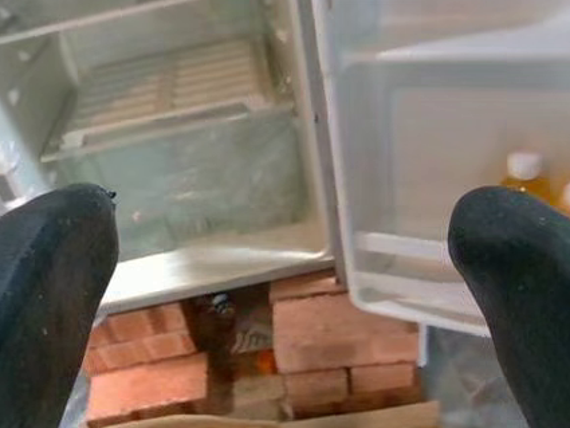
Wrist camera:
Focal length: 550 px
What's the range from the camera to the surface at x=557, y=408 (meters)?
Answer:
about 0.079 m
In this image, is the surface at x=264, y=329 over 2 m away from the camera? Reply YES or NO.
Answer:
NO
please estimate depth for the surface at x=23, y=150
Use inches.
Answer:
about 27.7 in
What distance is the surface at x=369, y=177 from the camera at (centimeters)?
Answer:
about 60.1 cm
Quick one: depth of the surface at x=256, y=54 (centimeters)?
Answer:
about 86.0 cm
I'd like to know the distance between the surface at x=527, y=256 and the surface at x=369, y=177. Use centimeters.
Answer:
about 52.4 cm
